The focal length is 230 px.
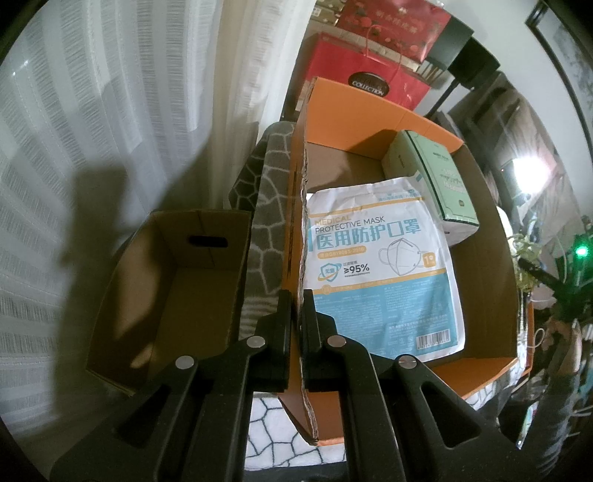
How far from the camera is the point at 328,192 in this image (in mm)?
229

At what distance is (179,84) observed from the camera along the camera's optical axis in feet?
0.591

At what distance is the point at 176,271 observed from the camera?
0.445m

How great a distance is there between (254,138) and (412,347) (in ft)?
1.050

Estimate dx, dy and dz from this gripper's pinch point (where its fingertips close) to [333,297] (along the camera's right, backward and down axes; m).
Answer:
(0.032, -0.056, 0.015)

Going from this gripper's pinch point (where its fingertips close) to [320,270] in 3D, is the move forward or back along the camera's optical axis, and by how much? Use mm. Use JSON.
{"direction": "forward", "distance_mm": 71}

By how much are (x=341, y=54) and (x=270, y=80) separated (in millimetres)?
320

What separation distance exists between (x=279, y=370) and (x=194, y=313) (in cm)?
40.3

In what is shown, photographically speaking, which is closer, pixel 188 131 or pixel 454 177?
pixel 454 177

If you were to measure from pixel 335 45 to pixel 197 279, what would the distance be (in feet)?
1.988

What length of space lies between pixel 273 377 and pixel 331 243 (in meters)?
0.150

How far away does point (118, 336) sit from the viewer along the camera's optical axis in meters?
0.247

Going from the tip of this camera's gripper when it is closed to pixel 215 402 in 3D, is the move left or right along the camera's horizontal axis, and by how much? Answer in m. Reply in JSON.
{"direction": "left", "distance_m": 0.022}

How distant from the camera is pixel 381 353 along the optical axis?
0.527 ft

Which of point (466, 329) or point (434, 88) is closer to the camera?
point (466, 329)

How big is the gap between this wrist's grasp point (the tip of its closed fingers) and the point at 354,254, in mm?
86

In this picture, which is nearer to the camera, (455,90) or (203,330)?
(203,330)

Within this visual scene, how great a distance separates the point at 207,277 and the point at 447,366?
0.452 m

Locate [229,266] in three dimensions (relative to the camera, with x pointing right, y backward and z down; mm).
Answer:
(-137, -465, 58)

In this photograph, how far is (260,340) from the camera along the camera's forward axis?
7.8 cm

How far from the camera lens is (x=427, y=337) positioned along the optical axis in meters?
0.154

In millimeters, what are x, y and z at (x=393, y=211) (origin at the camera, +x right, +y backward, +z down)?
(92, -199, -26)

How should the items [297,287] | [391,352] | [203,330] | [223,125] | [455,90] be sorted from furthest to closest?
[455,90], [203,330], [223,125], [391,352], [297,287]

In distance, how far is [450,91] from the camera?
2.213ft

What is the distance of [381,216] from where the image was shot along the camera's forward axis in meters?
0.201

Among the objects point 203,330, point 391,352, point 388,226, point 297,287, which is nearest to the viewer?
point 297,287

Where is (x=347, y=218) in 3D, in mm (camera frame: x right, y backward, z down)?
(48, -211, -19)
